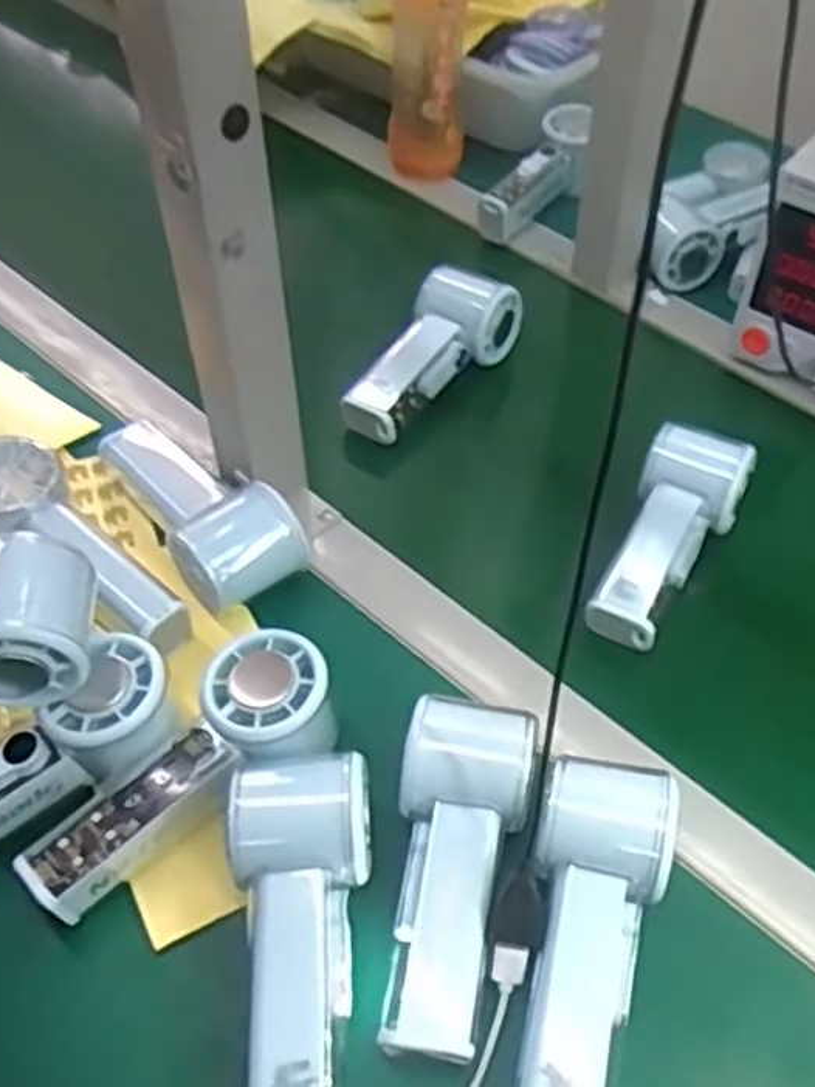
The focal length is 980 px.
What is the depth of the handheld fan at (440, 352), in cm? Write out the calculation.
Endpoints: (494, 279), (378, 444)
Physical size ≈ 13.8 cm
Apparent size = √((494 - 378)² + (444 - 279)²) = 202 px
Distance = focal length · physical size / apparent size = 980 · 13.8 / 202 = 67.0 cm
